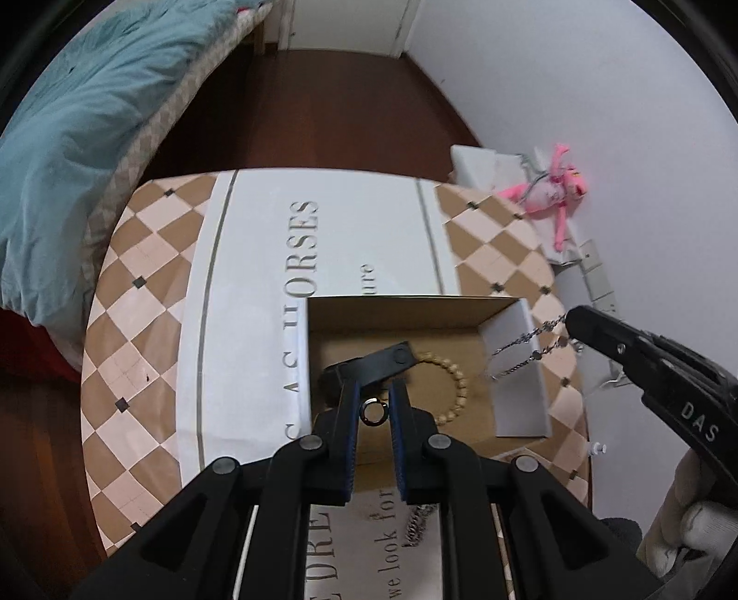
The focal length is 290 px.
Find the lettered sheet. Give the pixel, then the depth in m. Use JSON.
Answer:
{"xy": [369, 234], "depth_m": 0.295}

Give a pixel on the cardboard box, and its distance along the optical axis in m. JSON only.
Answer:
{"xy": [407, 306], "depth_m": 0.205}

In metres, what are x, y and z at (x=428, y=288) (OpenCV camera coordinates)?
(0.060, -0.011, 0.284)

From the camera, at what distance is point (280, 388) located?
0.710 feet

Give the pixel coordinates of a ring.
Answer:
[374, 411]

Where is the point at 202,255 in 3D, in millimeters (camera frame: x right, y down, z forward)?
(-165, -46, 245)

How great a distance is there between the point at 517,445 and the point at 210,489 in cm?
21.2

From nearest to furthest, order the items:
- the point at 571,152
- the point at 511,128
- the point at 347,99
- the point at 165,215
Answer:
the point at 165,215, the point at 571,152, the point at 511,128, the point at 347,99

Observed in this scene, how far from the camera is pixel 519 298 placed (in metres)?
0.22

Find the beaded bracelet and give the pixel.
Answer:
[455, 376]

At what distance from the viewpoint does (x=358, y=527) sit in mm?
180

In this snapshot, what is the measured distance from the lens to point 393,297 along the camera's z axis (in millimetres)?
190

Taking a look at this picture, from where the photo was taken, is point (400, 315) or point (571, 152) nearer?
point (400, 315)

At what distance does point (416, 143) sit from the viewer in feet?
3.71

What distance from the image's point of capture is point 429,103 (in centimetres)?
135.4

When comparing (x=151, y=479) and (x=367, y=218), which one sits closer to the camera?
(x=151, y=479)

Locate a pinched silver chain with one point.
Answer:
[535, 356]

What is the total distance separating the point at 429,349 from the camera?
255 mm

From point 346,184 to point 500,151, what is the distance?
1.02 meters

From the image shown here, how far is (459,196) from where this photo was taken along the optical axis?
1.164 ft

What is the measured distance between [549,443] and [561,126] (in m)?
0.96

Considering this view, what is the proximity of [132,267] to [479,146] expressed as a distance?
136.7 centimetres
